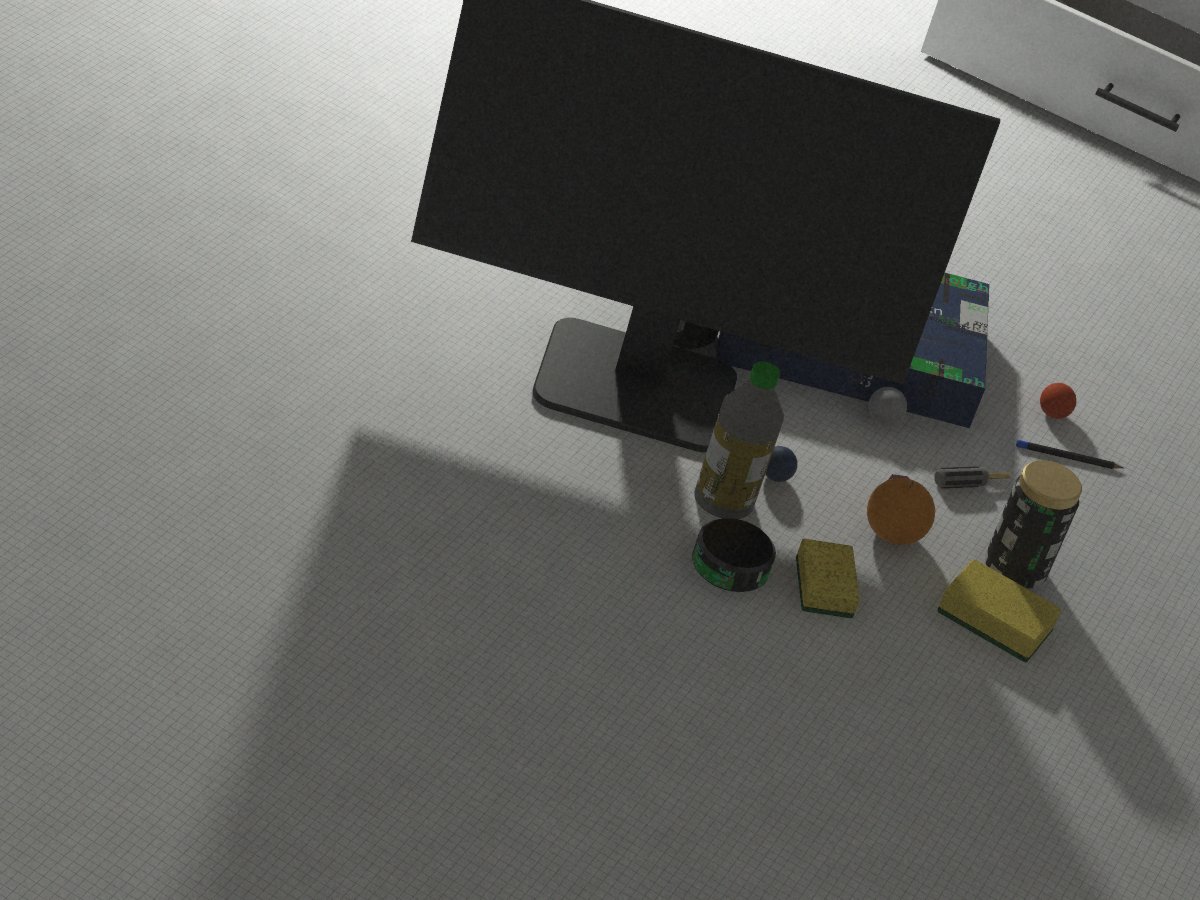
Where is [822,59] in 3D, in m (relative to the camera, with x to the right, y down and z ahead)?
(0.306, -0.538, 3.798)

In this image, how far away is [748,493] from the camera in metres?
2.979

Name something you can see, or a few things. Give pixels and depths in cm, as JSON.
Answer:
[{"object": "ball", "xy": [1058, 400], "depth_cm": 324.4}]

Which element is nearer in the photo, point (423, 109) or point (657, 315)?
point (657, 315)

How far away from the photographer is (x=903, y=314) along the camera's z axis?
9.882ft

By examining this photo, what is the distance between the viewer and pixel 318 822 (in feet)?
8.319

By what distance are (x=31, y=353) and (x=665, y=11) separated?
1.209 metres

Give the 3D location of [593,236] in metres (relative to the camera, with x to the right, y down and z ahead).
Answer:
(-0.007, -0.234, 3.023)

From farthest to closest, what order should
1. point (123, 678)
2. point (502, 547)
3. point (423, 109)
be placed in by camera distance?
point (423, 109), point (502, 547), point (123, 678)

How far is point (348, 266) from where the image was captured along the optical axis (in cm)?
319.7

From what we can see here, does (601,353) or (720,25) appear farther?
(720,25)

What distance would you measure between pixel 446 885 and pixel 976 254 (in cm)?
133.8

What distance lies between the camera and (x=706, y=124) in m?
2.912

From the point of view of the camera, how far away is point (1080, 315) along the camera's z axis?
3.454m

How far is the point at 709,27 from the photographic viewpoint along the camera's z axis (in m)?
3.797

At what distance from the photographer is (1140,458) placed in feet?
10.662

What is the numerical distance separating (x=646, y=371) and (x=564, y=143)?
1.017 ft

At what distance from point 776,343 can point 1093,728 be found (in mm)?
553
